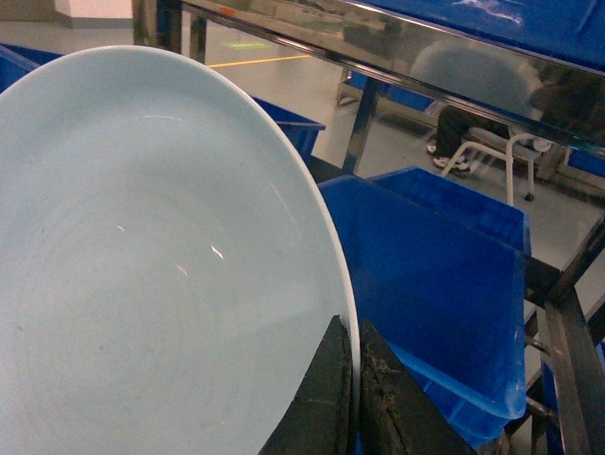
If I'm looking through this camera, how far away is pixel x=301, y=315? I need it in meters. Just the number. 0.103
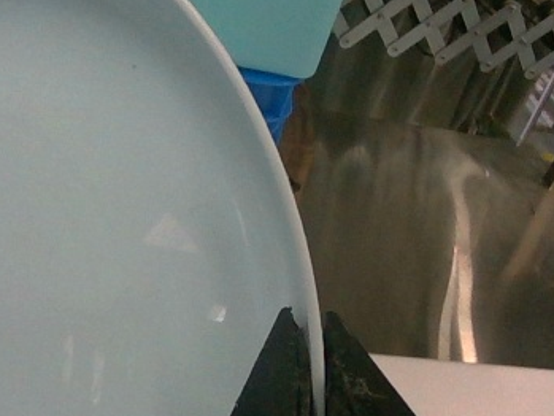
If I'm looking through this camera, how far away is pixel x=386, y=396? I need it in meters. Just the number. 0.080
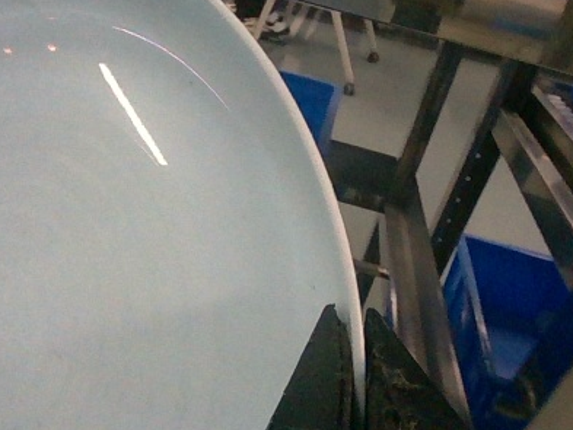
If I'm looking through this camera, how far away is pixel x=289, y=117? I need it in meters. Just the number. 0.093
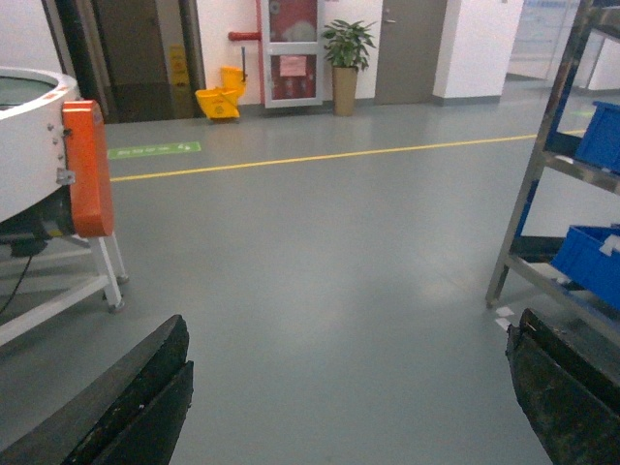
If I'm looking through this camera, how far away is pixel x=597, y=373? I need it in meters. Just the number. 0.074
